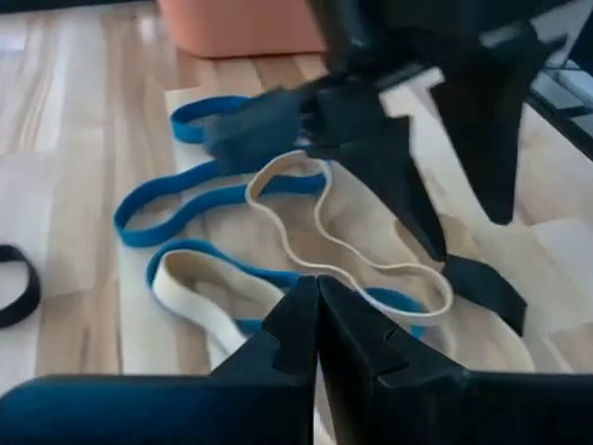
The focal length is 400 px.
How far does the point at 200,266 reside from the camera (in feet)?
0.759

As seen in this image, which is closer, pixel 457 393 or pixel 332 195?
pixel 457 393

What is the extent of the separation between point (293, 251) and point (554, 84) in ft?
7.234

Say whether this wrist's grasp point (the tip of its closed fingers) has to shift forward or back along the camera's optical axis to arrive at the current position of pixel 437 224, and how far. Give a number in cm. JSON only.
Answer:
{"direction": "forward", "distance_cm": 6.7}

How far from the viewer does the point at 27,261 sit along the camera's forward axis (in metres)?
0.232

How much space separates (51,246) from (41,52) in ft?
0.853

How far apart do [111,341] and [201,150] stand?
15.8cm

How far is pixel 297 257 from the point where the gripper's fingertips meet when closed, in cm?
13.2

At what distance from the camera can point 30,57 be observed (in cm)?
38.8

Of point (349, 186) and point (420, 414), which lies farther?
point (349, 186)

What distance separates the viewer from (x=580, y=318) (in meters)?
0.231

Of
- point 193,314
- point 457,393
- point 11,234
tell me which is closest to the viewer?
point 457,393

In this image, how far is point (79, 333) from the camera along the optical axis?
211 mm

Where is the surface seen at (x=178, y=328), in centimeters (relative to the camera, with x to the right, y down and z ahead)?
(-6.5, 5.8, 21.6)

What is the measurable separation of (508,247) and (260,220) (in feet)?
0.531

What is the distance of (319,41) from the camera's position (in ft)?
1.291

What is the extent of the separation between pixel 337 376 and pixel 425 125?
0.989ft

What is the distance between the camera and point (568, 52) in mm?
1976

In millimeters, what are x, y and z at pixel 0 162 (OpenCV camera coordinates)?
(-224, -45, 292)

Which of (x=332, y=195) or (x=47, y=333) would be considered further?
(x=332, y=195)

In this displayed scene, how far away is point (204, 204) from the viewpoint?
0.876 ft

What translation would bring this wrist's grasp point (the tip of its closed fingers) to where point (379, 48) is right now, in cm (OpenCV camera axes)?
(2.5, -8.5, 4.1)

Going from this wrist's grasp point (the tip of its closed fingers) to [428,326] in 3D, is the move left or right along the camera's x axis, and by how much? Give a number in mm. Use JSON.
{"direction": "right", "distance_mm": 64}

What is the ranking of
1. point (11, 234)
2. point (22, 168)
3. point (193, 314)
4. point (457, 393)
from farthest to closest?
point (22, 168), point (11, 234), point (193, 314), point (457, 393)

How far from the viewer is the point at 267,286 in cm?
22.3

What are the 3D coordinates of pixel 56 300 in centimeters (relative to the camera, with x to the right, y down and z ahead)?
(-13.8, 4.5, 22.2)

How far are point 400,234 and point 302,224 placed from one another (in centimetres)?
6.4
